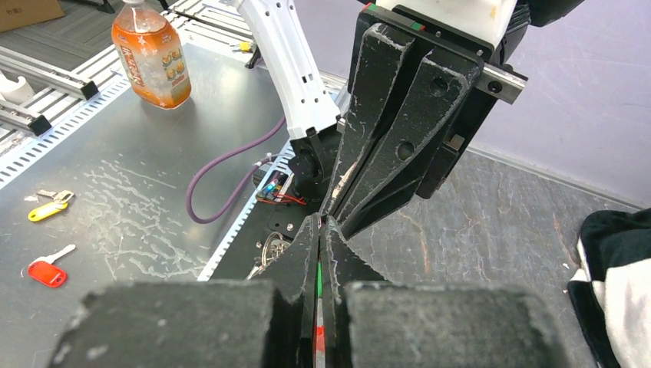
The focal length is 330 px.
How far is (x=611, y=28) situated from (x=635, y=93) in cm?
12.9

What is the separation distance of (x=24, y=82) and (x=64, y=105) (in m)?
0.082

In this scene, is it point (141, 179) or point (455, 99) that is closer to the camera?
point (455, 99)

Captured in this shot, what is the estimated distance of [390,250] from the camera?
20.10 inches

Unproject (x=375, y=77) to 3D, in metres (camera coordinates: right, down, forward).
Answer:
(0.023, -0.048, 0.149)

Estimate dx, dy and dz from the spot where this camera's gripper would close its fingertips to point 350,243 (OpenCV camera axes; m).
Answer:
(0.042, 0.073, 0.361)

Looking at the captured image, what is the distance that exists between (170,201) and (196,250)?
9.7 cm

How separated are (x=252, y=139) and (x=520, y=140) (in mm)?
550

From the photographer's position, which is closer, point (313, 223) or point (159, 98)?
point (313, 223)

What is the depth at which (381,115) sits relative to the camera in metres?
0.156

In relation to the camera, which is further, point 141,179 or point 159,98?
point 159,98

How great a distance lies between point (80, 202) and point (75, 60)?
1.796 meters

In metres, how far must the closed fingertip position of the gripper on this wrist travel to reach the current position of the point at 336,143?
0.300

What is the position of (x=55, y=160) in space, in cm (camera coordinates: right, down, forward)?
(-43.1, -3.9, 52.9)

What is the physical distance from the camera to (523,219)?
0.575m

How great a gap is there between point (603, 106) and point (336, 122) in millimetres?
504

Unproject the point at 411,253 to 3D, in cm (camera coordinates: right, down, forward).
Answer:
(13.4, 10.5, 51.1)

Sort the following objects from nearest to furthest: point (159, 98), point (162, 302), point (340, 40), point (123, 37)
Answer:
1. point (162, 302)
2. point (123, 37)
3. point (159, 98)
4. point (340, 40)

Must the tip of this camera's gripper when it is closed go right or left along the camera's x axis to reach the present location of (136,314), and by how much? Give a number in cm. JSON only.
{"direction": "left", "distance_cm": 1.6}

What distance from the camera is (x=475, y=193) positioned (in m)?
0.596

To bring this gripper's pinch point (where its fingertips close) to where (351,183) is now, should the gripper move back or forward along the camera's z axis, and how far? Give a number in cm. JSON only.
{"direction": "forward", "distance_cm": 2.1}

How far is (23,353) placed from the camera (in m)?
0.376

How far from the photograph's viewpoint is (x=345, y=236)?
18.6cm

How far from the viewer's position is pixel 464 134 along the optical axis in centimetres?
17.5

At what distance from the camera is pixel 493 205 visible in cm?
58.5

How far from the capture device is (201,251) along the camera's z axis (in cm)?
47.1

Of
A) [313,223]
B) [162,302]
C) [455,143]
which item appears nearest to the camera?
[162,302]
